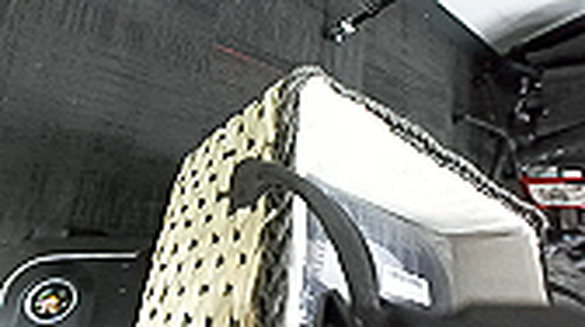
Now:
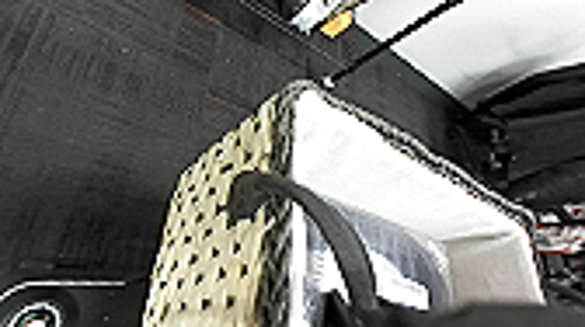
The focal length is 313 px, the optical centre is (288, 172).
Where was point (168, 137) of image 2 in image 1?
[176, 93]
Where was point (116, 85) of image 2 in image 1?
[116, 35]
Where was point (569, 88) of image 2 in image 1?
out of view
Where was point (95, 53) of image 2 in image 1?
[89, 0]
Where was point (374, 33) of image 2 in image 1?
out of view
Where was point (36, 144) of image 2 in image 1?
[37, 103]
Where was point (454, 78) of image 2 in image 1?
[487, 18]
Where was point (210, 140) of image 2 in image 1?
[220, 95]
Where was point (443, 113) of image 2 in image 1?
[471, 59]
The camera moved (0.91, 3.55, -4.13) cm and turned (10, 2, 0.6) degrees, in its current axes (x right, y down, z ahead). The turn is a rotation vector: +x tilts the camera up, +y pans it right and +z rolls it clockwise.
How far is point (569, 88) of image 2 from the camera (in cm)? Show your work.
Match in image 1: out of view, so can't triangulate
Estimated depth: about 132.4 cm
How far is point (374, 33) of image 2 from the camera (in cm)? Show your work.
Match in image 1: out of view, so can't triangulate
Estimated depth: about 148.2 cm
